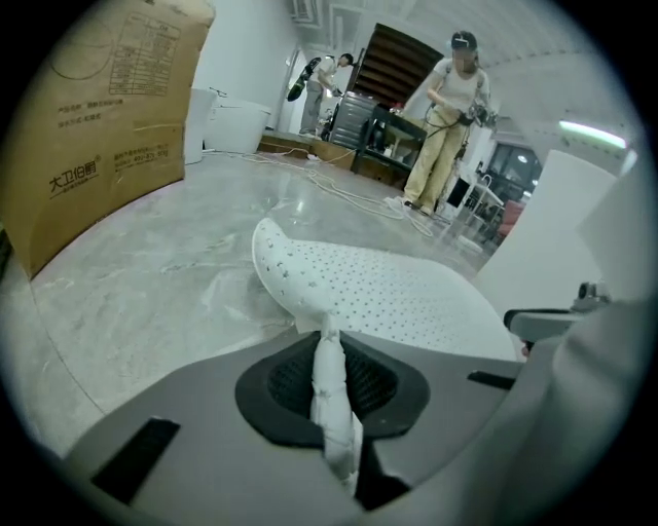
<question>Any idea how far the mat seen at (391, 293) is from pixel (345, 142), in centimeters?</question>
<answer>254.6</answer>
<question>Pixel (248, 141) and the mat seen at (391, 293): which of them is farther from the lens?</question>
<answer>pixel (248, 141)</answer>
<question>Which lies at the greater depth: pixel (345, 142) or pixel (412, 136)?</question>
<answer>pixel (345, 142)</answer>
